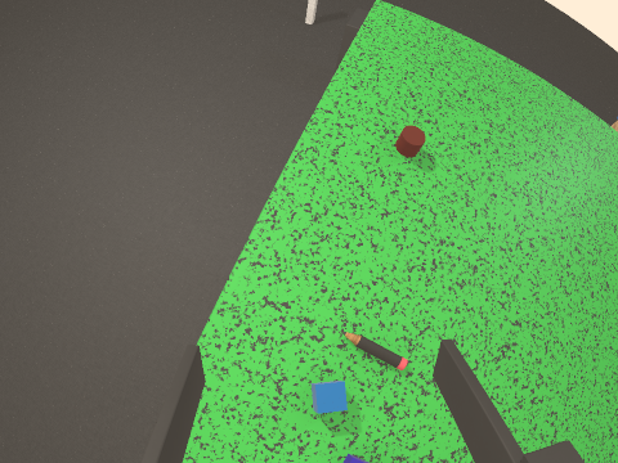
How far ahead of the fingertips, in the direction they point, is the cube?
208 millimetres
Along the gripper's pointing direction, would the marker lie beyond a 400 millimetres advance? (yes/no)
no
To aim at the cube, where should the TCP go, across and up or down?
32 millimetres right, then 218 millimetres down
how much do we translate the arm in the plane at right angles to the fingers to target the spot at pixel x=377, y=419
97 millimetres right, then 272 millimetres down
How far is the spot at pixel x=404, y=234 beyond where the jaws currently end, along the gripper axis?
381 millimetres
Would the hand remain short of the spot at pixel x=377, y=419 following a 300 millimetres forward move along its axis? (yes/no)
no
